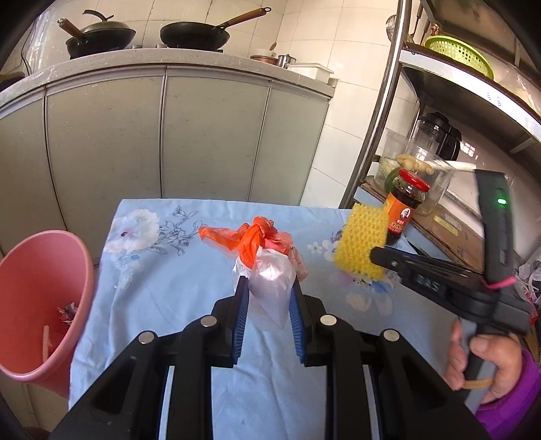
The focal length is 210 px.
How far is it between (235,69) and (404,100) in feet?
2.196

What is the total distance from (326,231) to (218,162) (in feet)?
1.868

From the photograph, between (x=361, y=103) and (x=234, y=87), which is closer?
(x=234, y=87)

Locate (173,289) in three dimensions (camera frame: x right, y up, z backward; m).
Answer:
(-0.099, -0.061, -0.193)

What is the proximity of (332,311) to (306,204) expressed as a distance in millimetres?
1024

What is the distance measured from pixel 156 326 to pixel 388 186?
0.533 m

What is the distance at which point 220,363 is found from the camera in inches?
2.55

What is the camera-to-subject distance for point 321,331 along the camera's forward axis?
0.073 metres

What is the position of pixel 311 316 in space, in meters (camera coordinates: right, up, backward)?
(0.018, -0.037, -0.082)

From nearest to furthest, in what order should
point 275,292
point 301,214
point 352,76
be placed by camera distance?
1. point 275,292
2. point 301,214
3. point 352,76

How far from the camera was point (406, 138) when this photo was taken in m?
0.360

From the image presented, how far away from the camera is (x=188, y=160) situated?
0.670 meters

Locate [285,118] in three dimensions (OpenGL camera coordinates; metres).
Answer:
(0.068, 0.473, -0.800)

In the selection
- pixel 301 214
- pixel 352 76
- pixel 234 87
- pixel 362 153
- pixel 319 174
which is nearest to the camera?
pixel 301 214

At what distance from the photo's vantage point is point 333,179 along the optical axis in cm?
101.1

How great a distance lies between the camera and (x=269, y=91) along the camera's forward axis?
26.70 inches

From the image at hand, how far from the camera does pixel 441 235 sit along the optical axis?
36.6 cm

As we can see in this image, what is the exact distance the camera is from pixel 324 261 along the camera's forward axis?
28.0 cm

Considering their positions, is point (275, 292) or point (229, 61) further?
point (229, 61)

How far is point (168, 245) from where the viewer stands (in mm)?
233

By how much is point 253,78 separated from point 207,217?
0.617 meters

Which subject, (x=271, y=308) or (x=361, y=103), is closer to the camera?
(x=271, y=308)

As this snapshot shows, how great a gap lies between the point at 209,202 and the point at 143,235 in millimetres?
113
